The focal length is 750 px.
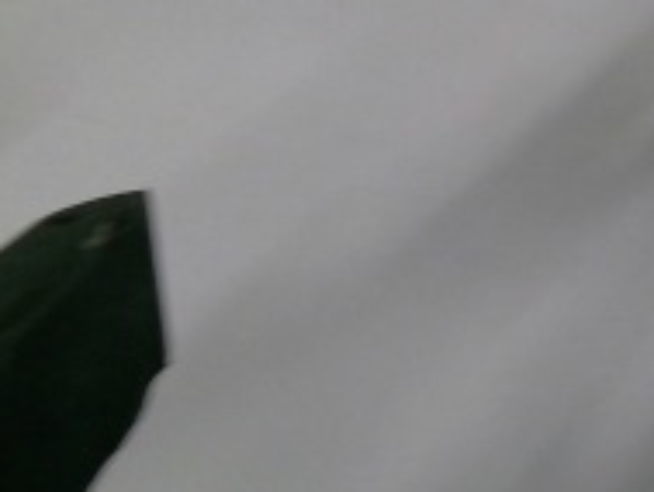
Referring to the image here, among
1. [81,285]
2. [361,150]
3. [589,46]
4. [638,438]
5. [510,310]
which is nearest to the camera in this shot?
[81,285]

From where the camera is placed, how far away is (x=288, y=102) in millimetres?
247

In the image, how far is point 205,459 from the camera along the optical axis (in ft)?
0.61

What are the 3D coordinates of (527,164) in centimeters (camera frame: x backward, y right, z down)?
(-22.8, 6.3, -2.5)

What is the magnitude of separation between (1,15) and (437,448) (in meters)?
0.21

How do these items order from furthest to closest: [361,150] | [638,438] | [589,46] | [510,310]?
[589,46]
[361,150]
[510,310]
[638,438]

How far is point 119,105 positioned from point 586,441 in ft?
0.57

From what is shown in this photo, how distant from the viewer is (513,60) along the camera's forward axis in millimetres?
253

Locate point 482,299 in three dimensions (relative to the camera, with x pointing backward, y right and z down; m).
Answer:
(-0.204, 0.043, 0.015)

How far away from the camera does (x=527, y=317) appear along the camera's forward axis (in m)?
0.20

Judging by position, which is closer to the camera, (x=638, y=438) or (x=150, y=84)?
(x=638, y=438)

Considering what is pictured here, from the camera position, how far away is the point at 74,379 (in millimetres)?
79

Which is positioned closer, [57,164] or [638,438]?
[638,438]

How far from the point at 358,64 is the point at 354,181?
0.164ft

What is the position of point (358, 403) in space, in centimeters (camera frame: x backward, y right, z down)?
(-19.0, 0.9, 3.9)

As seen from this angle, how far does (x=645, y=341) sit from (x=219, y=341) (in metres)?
0.11

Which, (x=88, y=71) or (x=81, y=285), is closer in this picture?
(x=81, y=285)

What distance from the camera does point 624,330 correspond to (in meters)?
0.20

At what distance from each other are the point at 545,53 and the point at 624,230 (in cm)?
7.7

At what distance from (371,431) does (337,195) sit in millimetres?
73

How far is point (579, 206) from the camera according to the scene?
0.22 metres

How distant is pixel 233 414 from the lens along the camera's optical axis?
0.628ft

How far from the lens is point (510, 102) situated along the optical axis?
243 mm
